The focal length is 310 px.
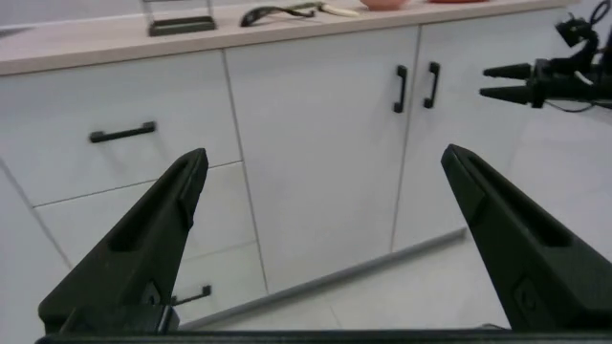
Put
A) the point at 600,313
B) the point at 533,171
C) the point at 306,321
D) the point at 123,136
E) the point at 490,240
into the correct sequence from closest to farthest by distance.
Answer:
1. the point at 600,313
2. the point at 490,240
3. the point at 123,136
4. the point at 306,321
5. the point at 533,171

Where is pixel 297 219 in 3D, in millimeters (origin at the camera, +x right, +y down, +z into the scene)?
(-14, 106, 765)

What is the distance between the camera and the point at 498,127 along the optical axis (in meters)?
0.88

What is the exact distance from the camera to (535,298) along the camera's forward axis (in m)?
0.08

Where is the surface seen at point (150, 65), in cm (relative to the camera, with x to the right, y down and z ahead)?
(-24.6, -17.8, 50.3)

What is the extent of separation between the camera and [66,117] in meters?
0.50

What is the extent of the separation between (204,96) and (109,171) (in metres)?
0.22

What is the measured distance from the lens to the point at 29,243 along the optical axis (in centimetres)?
57.3

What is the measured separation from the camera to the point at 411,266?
3.398 feet

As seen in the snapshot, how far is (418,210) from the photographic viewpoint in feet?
3.00

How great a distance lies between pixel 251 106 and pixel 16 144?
378mm

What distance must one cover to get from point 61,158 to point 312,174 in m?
0.47

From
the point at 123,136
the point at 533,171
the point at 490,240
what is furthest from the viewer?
the point at 533,171

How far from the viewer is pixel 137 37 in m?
0.55

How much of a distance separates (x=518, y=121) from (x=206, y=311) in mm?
1005

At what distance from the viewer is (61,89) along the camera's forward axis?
480 millimetres

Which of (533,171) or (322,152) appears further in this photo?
(533,171)

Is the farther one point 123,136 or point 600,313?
point 123,136

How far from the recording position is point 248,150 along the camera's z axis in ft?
2.07

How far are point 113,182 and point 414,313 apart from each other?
83.9cm

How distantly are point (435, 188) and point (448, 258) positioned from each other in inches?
12.34

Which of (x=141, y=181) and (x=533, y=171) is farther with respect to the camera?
(x=533, y=171)

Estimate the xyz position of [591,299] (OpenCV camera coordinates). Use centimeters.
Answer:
(6.3, 2.7, 6.8)
